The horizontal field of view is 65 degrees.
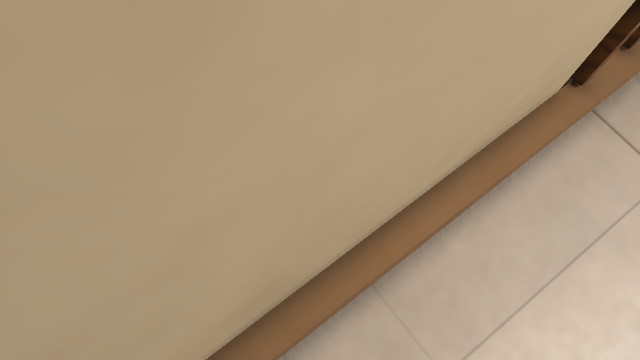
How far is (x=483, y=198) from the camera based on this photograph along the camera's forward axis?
0.974 metres

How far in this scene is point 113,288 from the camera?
329 mm

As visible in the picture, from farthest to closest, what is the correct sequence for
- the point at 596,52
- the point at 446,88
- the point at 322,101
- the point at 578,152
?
1. the point at 578,152
2. the point at 596,52
3. the point at 446,88
4. the point at 322,101

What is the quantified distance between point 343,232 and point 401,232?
197 mm

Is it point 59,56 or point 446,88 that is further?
point 446,88

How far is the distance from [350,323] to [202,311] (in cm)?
41.0

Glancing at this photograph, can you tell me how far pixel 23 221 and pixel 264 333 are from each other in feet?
2.006

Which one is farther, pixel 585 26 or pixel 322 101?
pixel 585 26

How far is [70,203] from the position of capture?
22.4 cm

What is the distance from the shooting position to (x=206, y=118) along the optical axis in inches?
9.52

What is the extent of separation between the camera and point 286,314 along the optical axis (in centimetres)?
79.4

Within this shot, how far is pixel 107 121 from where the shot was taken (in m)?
0.198

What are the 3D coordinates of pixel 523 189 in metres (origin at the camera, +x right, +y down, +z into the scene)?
(0.394, 0.018, 0.983)

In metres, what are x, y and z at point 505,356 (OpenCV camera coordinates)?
(0.316, 0.301, 0.865)

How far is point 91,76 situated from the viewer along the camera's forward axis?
0.571 ft

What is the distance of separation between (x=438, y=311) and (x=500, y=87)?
0.443 m

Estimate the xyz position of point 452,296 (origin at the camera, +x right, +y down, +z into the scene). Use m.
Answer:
(0.235, 0.207, 0.901)

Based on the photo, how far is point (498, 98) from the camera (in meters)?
0.653

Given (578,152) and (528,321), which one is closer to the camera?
(528,321)

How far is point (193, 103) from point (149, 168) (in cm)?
4.3

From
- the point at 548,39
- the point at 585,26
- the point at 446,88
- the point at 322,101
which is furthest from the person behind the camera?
the point at 585,26

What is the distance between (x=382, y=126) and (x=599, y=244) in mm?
716

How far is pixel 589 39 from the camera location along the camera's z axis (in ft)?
2.445
